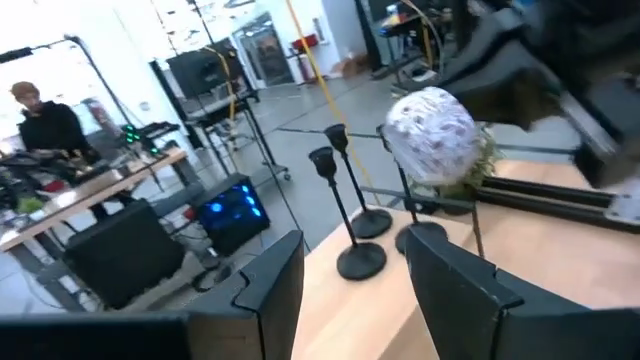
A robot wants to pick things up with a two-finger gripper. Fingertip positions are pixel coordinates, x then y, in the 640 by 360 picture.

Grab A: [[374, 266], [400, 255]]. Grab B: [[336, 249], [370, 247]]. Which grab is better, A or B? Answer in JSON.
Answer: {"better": "B", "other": "finger_hits_object"}

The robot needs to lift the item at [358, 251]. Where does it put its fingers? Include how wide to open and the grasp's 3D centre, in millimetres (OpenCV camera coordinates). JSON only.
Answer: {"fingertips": [[339, 248], [370, 236]], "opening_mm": 45, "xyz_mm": [43, 78, 429]}

